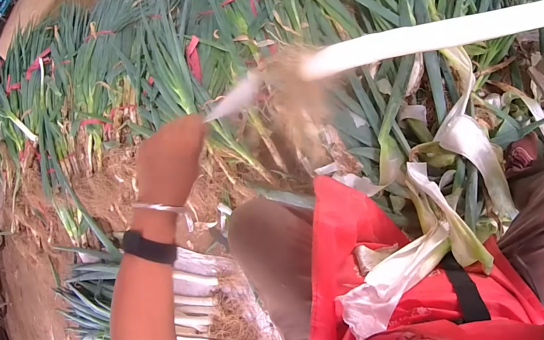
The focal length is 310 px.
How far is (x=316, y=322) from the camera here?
0.378 meters

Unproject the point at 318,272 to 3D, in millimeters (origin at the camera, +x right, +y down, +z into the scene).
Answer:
(57, 137, 388)

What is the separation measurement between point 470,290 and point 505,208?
344 mm

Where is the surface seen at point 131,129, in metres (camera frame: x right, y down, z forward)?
(-0.515, -0.136, 1.018)

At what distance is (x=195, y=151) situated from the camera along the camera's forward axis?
0.353m

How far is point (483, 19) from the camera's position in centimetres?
18.1

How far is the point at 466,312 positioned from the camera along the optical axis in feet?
0.932

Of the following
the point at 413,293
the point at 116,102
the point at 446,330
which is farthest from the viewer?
the point at 116,102

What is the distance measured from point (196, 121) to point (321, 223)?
0.212 metres

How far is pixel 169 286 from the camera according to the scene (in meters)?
0.303

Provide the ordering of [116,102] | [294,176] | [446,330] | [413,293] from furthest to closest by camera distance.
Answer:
[116,102]
[294,176]
[413,293]
[446,330]

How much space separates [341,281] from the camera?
0.425 meters

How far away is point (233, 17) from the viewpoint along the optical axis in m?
0.983

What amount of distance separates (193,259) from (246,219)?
647mm

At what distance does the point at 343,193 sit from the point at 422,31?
0.331m

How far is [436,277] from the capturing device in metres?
0.393

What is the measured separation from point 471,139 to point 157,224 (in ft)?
1.883

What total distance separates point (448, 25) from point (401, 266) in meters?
0.342

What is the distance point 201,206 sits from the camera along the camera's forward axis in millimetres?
999

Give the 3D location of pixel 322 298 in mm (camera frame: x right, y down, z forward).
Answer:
(61, 172, 381)

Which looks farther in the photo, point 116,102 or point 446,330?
point 116,102

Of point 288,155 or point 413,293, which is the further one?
point 288,155
